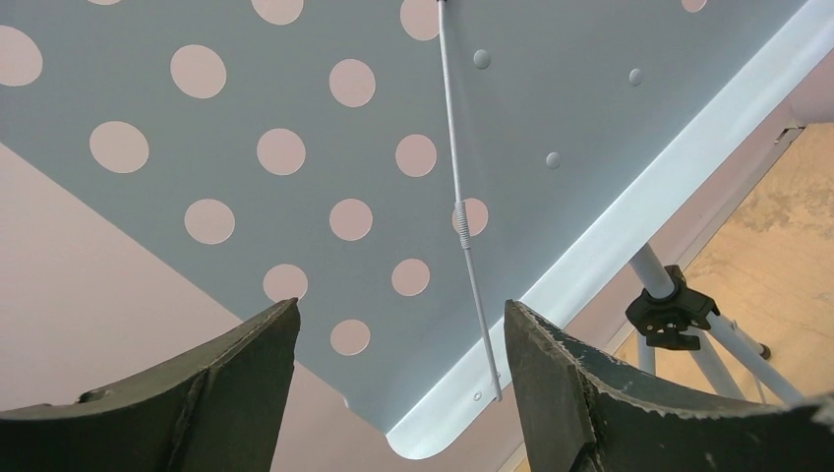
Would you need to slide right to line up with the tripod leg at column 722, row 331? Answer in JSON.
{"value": true}
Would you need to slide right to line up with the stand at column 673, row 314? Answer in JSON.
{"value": true}
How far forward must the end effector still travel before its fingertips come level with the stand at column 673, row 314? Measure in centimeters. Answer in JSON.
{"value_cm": 8.8}
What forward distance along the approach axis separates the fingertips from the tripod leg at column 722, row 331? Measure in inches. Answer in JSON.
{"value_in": 2.8}
